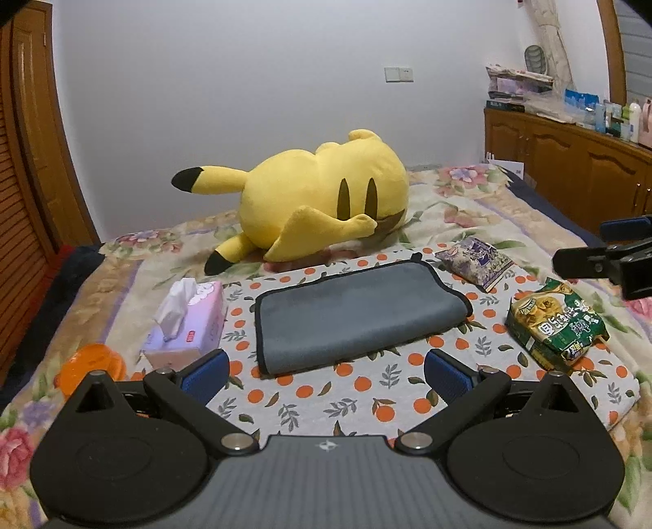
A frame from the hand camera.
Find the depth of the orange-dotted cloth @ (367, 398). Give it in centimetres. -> It's roughly 33.5 cm from the lens.
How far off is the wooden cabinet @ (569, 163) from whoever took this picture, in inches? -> Looks like 41.0 in.
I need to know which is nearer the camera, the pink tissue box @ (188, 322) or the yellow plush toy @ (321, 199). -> the pink tissue box
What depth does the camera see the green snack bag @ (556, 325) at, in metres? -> Maybe 0.322 m.
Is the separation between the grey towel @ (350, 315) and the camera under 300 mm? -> no
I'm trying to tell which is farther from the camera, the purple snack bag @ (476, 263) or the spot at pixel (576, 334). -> The purple snack bag @ (476, 263) is farther.
